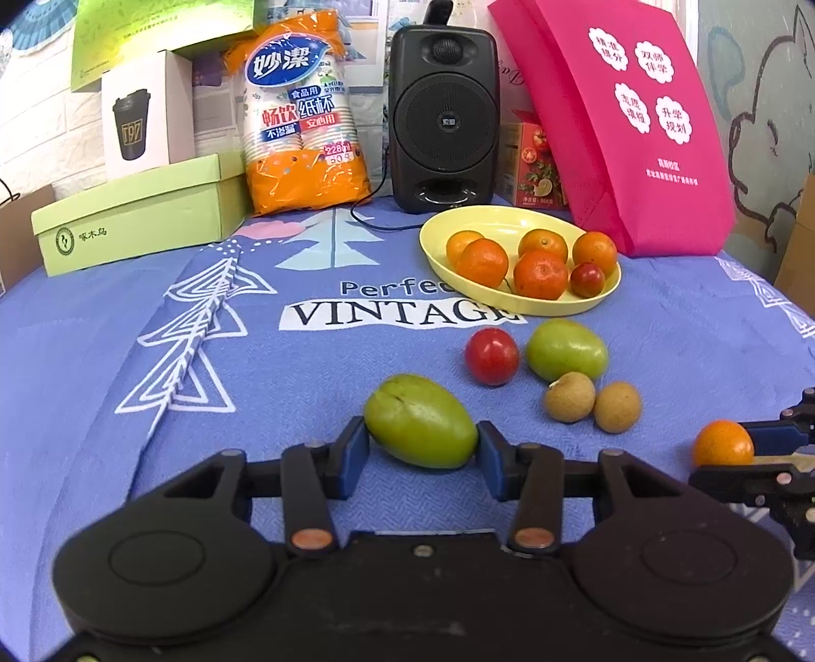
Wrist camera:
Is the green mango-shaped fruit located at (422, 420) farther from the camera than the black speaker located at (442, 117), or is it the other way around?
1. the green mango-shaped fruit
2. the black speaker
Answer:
2. the black speaker
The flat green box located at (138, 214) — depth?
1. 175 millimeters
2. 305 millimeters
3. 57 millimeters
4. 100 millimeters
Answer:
2. 305 millimeters
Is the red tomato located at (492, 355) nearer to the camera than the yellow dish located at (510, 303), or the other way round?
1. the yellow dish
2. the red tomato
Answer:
2. the red tomato
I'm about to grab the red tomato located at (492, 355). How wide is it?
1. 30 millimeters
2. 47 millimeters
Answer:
1. 30 millimeters
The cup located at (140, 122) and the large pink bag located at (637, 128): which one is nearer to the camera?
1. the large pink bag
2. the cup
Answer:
2. the cup
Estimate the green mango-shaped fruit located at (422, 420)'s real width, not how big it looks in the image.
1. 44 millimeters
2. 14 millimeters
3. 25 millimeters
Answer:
1. 44 millimeters
